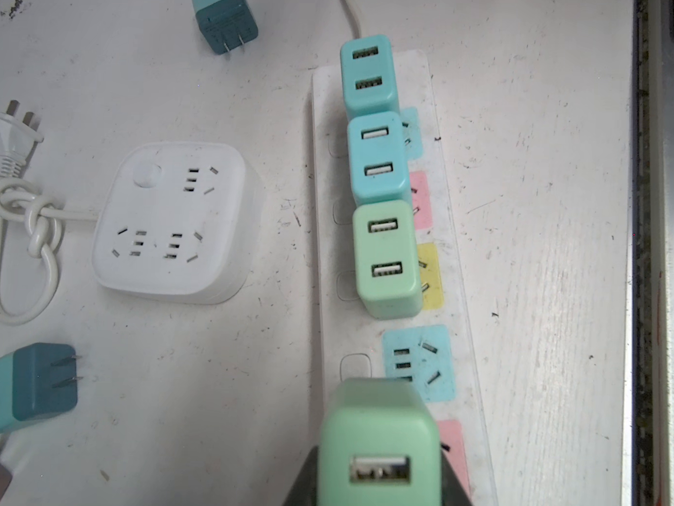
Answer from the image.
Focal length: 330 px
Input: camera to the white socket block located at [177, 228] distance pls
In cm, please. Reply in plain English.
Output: In camera coordinates, the white socket block located at [177, 228] has a depth of 20.3cm.
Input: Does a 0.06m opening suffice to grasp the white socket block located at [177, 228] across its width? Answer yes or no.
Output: no
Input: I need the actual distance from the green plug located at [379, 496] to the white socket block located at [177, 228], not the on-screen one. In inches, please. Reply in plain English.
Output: The green plug located at [379, 496] and the white socket block located at [177, 228] are 7.7in apart.
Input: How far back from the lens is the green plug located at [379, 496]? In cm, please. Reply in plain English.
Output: Relative to the camera, the green plug located at [379, 496] sits at a depth of 6.6cm.
